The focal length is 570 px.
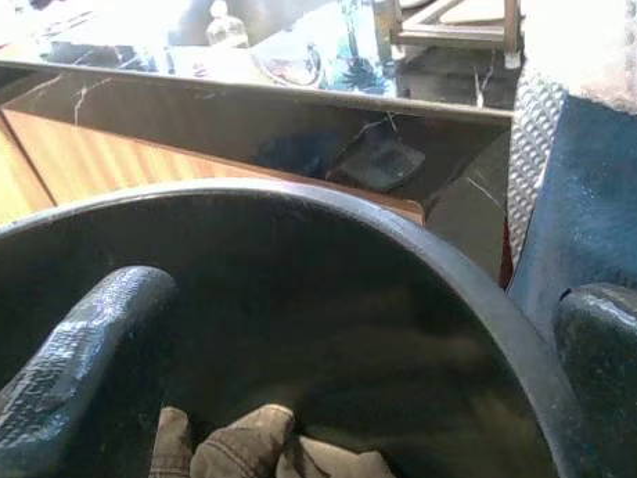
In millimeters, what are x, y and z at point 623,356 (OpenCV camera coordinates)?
(44, 17, 80)

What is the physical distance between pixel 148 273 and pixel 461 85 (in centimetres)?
40.7

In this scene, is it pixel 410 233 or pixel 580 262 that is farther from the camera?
pixel 580 262

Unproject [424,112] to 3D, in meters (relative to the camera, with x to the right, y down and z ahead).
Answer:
(0.084, -0.099, 0.445)

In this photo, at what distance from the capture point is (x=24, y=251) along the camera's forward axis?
0.720 feet

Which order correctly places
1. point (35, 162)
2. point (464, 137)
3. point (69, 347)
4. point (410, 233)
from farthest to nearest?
1. point (35, 162)
2. point (464, 137)
3. point (410, 233)
4. point (69, 347)

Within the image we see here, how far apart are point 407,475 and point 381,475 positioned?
0.039ft

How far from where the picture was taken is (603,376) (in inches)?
3.36

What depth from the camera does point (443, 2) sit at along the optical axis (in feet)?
1.79

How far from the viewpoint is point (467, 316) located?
15.0cm

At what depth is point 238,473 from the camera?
28.2cm

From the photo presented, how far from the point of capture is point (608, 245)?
0.28 meters

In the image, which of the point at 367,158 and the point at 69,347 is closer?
the point at 69,347

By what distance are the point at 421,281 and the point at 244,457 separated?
0.558 ft

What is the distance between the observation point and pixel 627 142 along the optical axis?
9.78 inches

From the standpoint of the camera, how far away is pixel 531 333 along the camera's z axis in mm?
118

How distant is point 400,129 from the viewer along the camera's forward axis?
1.541 feet

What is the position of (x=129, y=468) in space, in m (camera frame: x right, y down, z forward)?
(-0.025, 0.030, 0.074)

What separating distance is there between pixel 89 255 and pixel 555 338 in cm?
17.6

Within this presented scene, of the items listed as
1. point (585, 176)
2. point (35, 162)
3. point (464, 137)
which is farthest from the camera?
point (35, 162)

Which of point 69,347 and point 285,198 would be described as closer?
point 69,347

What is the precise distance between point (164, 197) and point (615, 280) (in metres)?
0.22

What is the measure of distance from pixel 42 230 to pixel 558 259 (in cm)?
27.1
